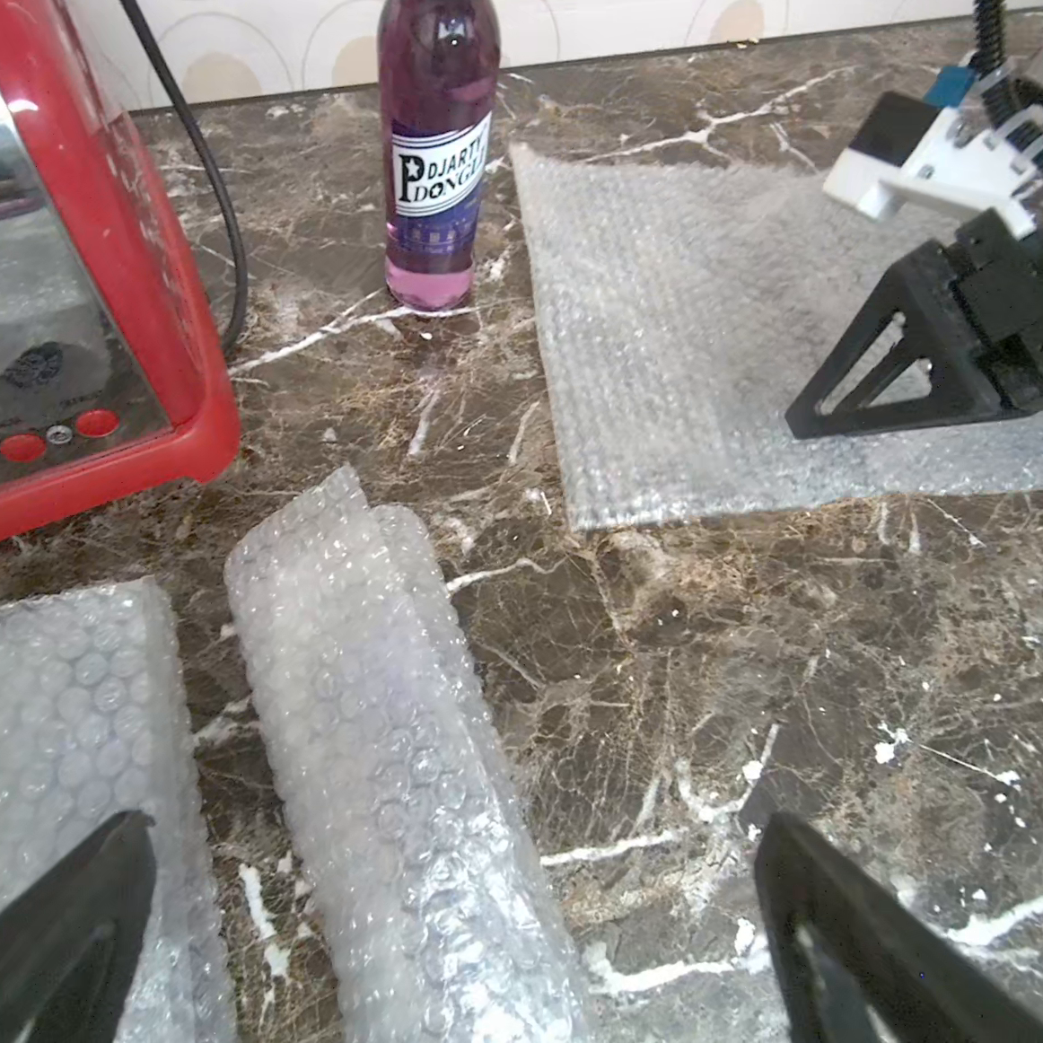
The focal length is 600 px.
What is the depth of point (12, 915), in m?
0.07
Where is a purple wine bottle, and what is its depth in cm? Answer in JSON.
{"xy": [441, 20], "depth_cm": 23.6}
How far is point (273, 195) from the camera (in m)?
0.39
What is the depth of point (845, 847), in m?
0.25
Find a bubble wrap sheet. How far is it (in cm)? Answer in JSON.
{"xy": [705, 274], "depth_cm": 38.8}
